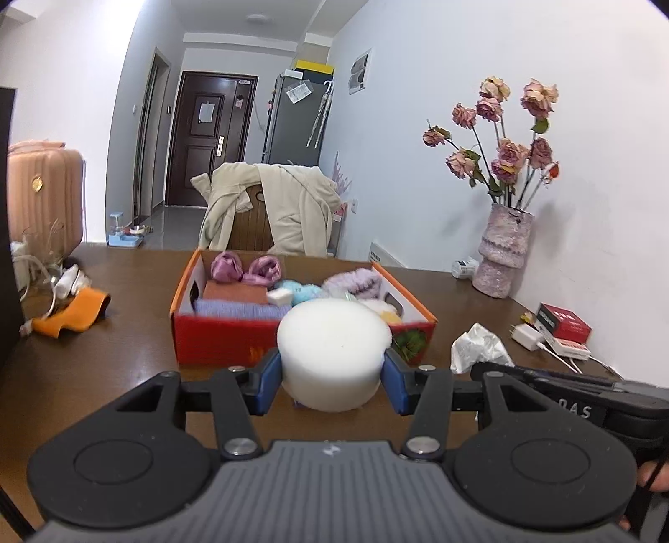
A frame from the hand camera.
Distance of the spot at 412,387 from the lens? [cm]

10.2

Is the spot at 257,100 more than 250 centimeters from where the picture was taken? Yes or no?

Yes.

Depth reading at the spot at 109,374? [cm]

27.4

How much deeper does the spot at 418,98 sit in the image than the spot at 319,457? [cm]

122.9

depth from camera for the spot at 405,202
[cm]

140.6

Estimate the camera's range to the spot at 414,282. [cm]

74.5

